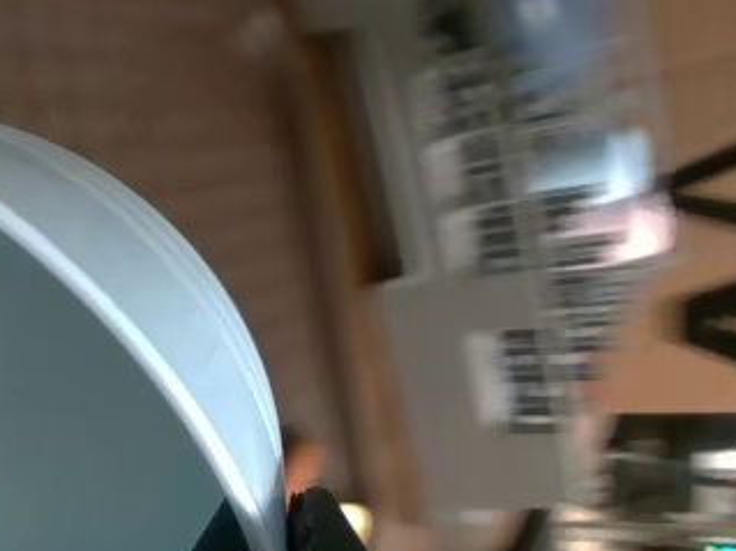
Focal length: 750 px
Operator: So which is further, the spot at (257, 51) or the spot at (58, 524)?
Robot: spot at (257, 51)
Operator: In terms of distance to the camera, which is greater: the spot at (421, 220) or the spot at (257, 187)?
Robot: spot at (421, 220)
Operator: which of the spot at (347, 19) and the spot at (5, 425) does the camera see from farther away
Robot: spot at (347, 19)
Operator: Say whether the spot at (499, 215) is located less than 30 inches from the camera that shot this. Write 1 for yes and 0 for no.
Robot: 1
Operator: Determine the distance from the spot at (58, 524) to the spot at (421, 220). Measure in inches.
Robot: 12.4
